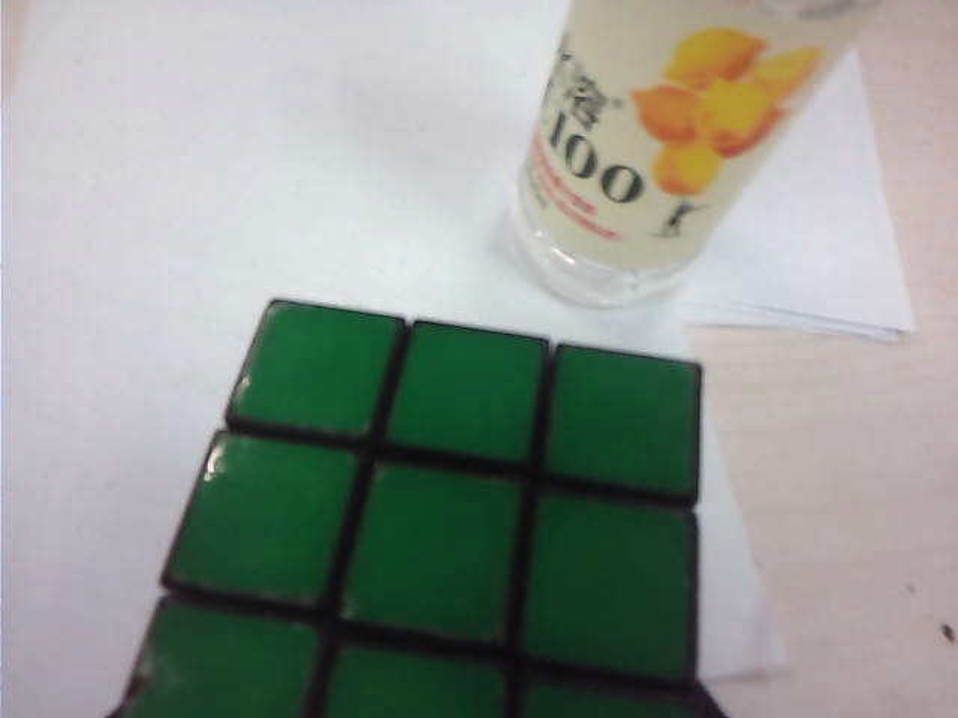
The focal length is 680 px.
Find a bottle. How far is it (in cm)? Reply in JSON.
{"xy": [669, 97], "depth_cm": 14.5}
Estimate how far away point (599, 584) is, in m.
0.070
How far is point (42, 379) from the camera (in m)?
0.183
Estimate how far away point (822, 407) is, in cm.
21.9
